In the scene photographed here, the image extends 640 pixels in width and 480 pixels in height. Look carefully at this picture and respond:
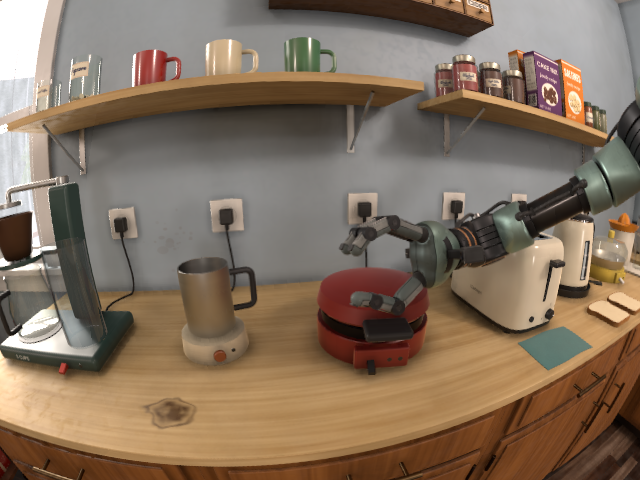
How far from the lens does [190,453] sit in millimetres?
282

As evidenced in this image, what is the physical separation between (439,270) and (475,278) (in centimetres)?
31.7

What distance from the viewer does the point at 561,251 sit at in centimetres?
47.4

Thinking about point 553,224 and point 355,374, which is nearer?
point 553,224

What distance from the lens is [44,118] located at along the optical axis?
0.41 meters

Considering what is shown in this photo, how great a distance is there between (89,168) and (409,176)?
906mm

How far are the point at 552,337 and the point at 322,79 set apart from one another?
692 millimetres

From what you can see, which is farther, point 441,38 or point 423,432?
point 441,38

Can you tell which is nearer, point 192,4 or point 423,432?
point 423,432

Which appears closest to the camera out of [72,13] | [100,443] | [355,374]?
[100,443]

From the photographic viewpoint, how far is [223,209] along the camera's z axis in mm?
718

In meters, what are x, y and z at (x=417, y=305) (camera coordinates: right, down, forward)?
(0.158, 0.106, 0.461)

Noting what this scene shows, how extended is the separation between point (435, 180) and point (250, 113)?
21.68 inches

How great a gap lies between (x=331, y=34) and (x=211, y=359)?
0.81m

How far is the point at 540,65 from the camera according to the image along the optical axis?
1.917 ft

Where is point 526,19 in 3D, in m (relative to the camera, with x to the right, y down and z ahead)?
(0.795, -0.849, 0.738)

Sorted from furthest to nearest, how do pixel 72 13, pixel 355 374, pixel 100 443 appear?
1. pixel 72 13
2. pixel 355 374
3. pixel 100 443

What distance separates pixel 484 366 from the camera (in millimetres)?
430

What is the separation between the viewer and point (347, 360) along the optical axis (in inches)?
18.71

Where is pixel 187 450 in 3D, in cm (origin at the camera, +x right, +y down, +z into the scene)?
(-16.6, 26.3, 28.6)

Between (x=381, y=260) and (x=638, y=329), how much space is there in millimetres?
875

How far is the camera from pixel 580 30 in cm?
78.2

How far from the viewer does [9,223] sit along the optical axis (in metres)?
0.34
